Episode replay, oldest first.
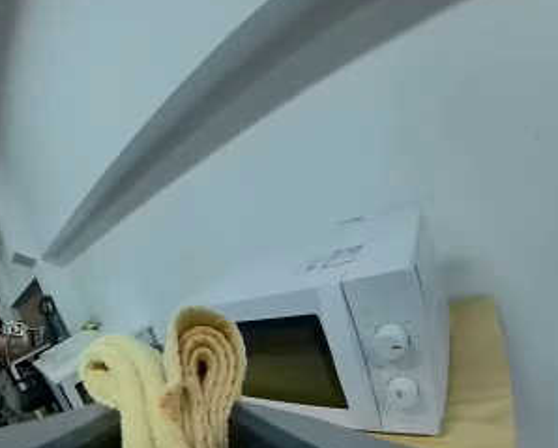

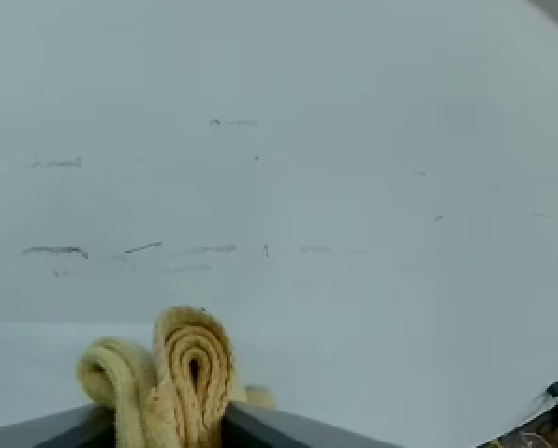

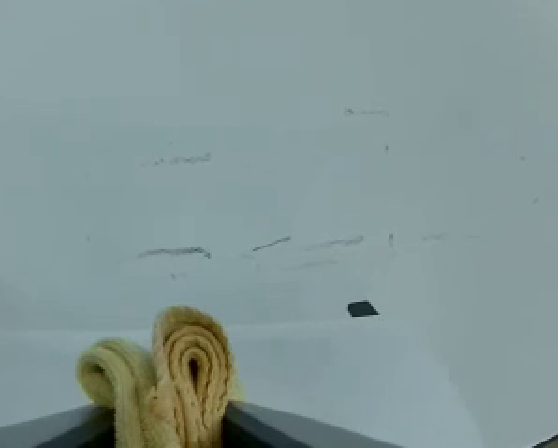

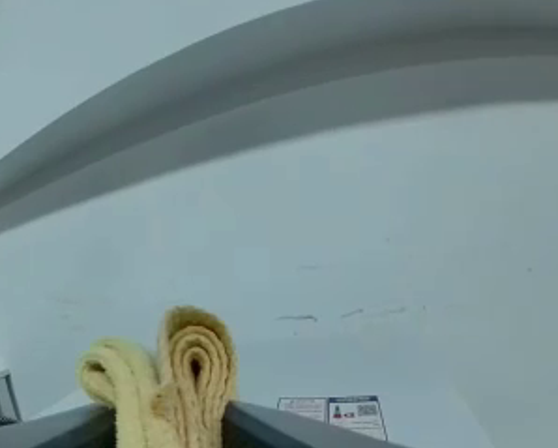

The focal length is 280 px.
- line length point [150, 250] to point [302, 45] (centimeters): 54
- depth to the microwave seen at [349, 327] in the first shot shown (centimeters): 34
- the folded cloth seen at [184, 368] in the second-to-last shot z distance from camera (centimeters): 9
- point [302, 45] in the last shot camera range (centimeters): 54
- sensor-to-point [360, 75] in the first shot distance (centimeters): 67
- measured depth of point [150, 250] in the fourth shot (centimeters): 62
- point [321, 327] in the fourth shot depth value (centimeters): 54
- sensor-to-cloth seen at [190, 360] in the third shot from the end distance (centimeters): 9
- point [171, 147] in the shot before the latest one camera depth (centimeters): 25
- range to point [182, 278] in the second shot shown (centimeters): 29
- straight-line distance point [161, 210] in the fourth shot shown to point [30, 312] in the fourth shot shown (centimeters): 66
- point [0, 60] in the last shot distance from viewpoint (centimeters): 55
